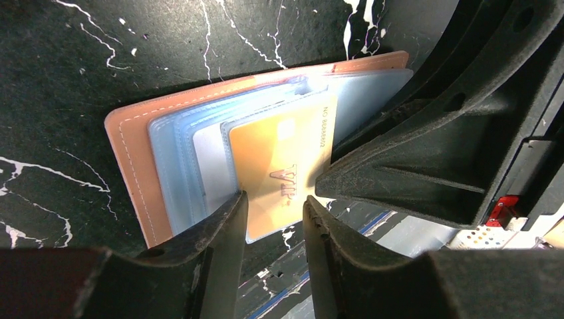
- From the camera, how far is the orange-gold credit card seen at (273, 160) in mm?
- 144 millimetres
- How much distance separates the camera from the point at (463, 42) in mm?
- 129 millimetres
- How far is the point at (419, 74) from me, looking through this camera in mm?
- 147 millimetres
- How far off is the holder seen at (170, 159) from whoever took this picture in mm?
- 111 millimetres
- Tell me whether the point at (106, 140) is closer to the camera than the point at (424, 119).
- yes
- Is the point at (541, 103) nearer than 80 millimetres to the camera or not?
- no
- The holder seen at (170, 159) is how far from the orange-gold credit card seen at (273, 160) in mm?
- 51 millimetres
